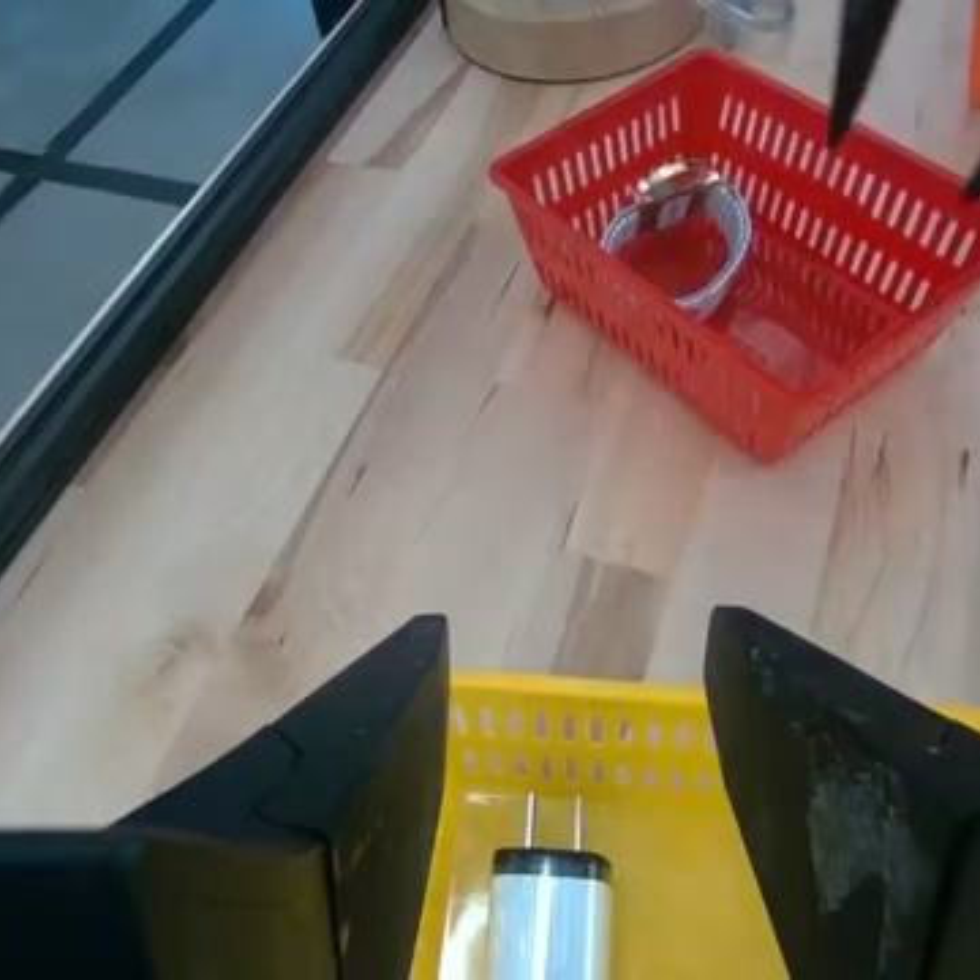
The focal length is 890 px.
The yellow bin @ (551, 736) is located 12.3 cm from the end effector's fingertips.
